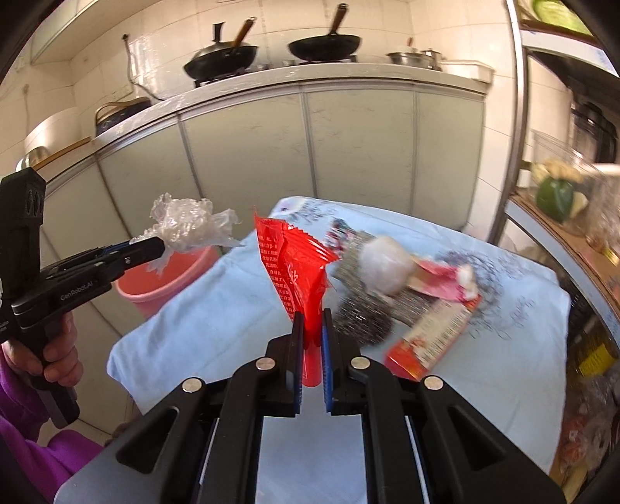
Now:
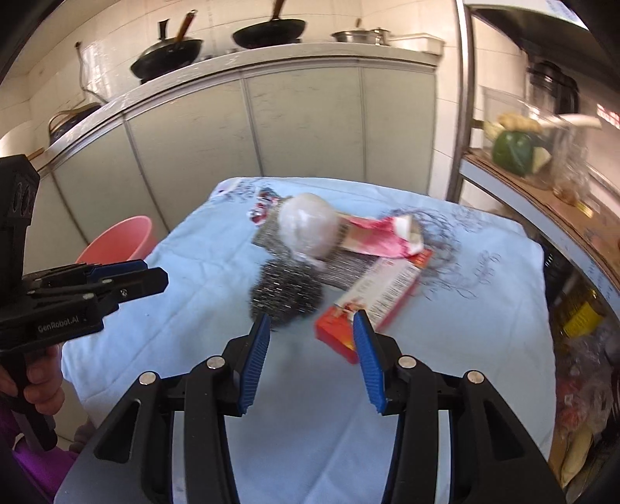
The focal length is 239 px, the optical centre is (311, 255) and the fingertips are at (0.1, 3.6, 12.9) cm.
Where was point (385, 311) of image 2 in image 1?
[442, 347]
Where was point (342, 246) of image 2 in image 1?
[408, 286]
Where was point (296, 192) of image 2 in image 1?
[363, 223]
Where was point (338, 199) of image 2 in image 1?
[399, 234]
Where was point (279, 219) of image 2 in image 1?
[360, 257]
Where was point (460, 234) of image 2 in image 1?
[504, 279]
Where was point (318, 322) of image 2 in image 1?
[388, 353]
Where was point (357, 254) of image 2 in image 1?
[420, 293]
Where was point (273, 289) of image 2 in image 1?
[354, 322]
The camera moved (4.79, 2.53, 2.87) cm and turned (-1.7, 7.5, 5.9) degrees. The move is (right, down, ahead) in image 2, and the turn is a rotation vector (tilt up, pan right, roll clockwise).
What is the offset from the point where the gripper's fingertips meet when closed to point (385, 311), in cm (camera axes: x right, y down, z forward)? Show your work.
Match in image 1: (442, 347)
Lens distortion: too large to triangulate
Estimated depth ≈ 17.8 cm
Right of the camera ≈ 5.9 cm
Down from the camera ≈ 4.3 cm
Offset = (right, down, depth) − fingertips = (5.9, 4.3, 17.8) − (0.1, 3.6, 12.9) = (5.8, 0.7, 4.9) cm
Would closing now pinch that exact spot? no
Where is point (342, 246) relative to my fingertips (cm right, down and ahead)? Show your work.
Match in image 1: (408, 286)
Lens distortion: too large to triangulate
Estimated depth ≈ 23.6 cm
Right of the camera = (x − centre x) × depth / focal length = (342 − 311) × 23.6 / 239 = 3.1 cm
Down from the camera = (y − centre y) × depth / focal length = (246 − 255) × 23.6 / 239 = -0.9 cm
Offset = (right, down, depth) − fingertips = (3.1, -0.9, 23.6) − (0.1, 3.6, 12.9) = (3.0, -4.5, 10.7) cm
Would closing now pinch that exact spot? no
